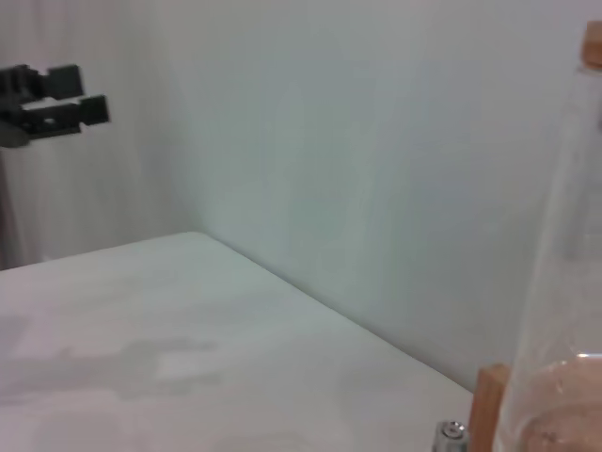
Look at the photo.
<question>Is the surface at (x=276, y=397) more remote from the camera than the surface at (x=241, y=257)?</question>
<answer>Nope.</answer>
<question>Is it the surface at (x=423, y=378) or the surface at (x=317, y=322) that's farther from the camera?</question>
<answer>The surface at (x=317, y=322).</answer>
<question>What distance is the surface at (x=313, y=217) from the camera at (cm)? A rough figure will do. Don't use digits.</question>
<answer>Sixty-six centimetres.</answer>
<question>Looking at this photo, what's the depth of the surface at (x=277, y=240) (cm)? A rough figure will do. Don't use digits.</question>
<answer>Seventy-three centimetres.</answer>
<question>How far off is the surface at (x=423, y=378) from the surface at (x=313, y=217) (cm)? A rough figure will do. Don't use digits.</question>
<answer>Twenty-two centimetres.</answer>
